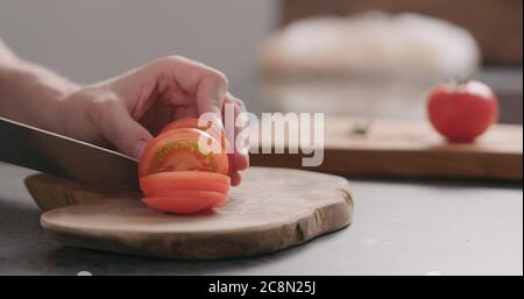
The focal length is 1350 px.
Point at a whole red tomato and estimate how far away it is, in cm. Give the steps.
Pixel: (462, 109)
Opposite edges: (429, 113), (497, 107)
Size in pixels = sqrt((497 - 429)**2 + (113 - 107)**2) = 68 px
Real size ~ 7.5 cm
Distance from the camera = focal length * real size / size in pixels = 1350 * 7.5 / 68 = 148.9 cm
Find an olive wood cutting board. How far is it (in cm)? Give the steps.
Pixel: (203, 233)
Opposite edges: (42, 221), (352, 212)
Size in pixels = sqrt((352 - 42)**2 + (221 - 212)**2) = 310 px
Real size ~ 21.9 cm
Distance from the camera = focal length * real size / size in pixels = 1350 * 21.9 / 310 = 95.4 cm
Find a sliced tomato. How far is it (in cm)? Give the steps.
Pixel: (181, 154)
Opposite edges: (142, 154), (225, 154)
Size in pixels = 225 - 142 = 83 px
Real size ~ 5.9 cm
Distance from the camera = focal length * real size / size in pixels = 1350 * 5.9 / 83 = 96.0 cm
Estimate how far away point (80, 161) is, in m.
1.026
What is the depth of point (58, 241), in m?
0.934
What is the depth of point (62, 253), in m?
0.924
